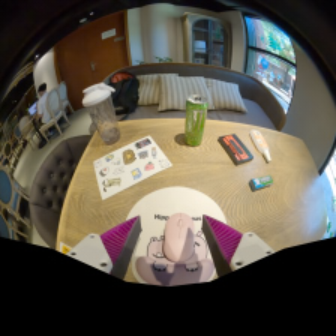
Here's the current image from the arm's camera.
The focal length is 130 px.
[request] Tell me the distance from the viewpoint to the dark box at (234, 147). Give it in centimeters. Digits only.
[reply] 37.8
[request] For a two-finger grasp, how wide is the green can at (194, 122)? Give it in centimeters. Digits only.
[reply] 4.9
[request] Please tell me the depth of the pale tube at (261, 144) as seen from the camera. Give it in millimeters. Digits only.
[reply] 378
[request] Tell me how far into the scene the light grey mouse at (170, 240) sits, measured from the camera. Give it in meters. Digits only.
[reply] 0.230
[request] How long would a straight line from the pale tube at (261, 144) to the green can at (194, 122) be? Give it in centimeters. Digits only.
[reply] 27.3
